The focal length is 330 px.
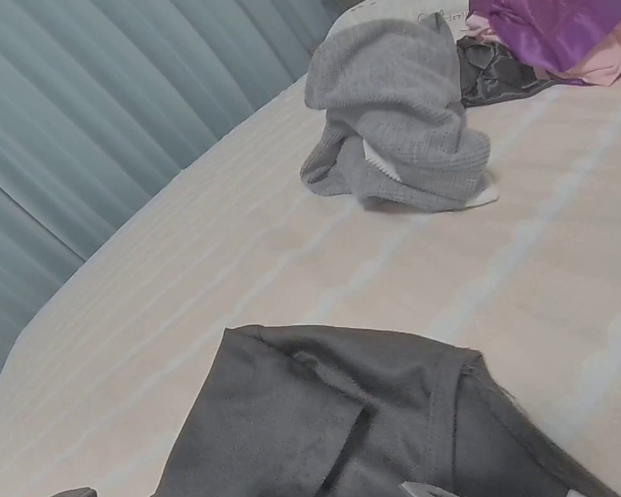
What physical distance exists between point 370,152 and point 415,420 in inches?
8.17

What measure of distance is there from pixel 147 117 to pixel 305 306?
1259mm

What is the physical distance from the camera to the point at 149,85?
3.750ft

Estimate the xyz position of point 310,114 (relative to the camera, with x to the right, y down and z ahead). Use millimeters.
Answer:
(6, -257, 634)

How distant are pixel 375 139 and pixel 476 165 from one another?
7.7cm

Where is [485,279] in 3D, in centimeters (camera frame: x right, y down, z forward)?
(10.1, 1.4, 18.5)

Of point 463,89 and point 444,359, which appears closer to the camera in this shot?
point 444,359

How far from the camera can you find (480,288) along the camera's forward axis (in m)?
0.18

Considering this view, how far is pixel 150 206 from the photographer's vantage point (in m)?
0.90

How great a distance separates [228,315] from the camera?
0.28m

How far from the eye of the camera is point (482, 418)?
123mm

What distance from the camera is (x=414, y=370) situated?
14.5 cm

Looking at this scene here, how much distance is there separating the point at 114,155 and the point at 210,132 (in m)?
0.40

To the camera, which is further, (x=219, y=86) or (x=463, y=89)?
(x=219, y=86)

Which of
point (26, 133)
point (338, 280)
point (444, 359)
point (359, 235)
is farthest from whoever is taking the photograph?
point (26, 133)

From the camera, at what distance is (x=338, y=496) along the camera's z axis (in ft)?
0.40

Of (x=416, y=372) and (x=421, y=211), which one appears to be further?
(x=421, y=211)

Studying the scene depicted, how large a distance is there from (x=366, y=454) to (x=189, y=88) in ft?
4.57

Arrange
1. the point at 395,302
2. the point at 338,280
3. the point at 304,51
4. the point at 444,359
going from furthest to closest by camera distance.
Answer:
the point at 304,51 > the point at 338,280 > the point at 395,302 > the point at 444,359

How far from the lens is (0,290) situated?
3.542ft

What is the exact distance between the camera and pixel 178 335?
29.6cm

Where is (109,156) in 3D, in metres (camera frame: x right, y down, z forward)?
(-0.768, -0.403, 1.159)

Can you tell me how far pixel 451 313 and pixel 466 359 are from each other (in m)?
0.04
